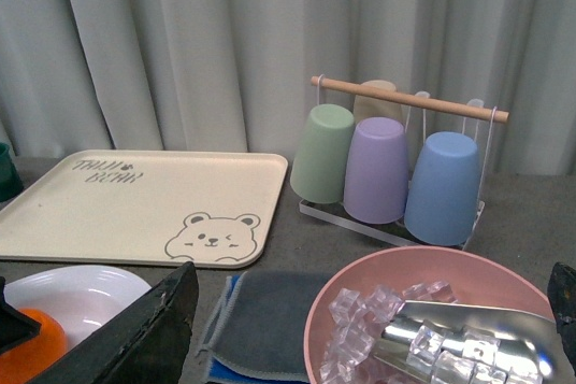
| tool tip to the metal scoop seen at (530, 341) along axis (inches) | 5.2 |
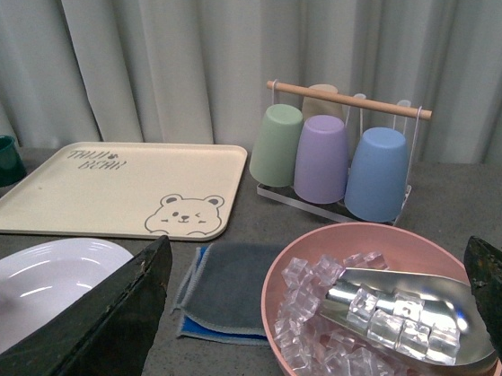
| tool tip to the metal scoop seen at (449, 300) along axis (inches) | 5.2 |
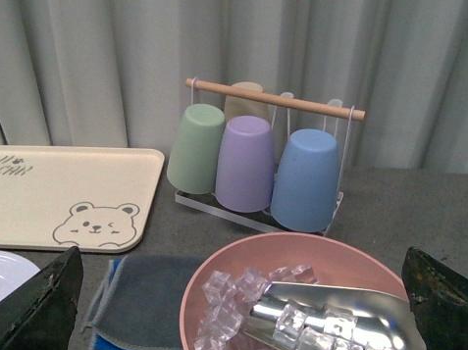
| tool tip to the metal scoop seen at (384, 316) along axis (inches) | 5.3 |
